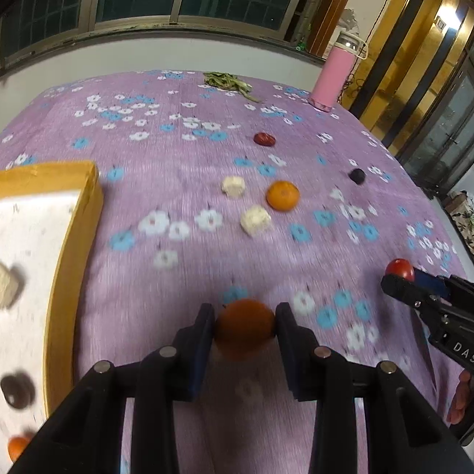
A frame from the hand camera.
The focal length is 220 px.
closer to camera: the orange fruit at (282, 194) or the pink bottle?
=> The orange fruit
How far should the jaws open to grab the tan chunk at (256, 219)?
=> 2.4 cm
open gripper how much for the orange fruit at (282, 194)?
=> 3.1 cm
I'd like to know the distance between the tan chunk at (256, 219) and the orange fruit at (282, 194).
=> 4.4 cm
